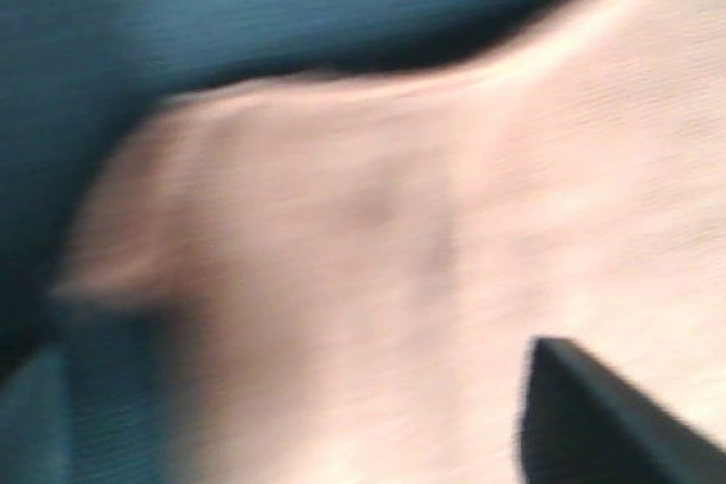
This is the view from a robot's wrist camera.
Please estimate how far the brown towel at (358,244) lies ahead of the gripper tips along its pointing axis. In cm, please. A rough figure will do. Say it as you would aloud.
two centimetres
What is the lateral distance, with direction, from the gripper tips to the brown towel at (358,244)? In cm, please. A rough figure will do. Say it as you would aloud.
right: one centimetre
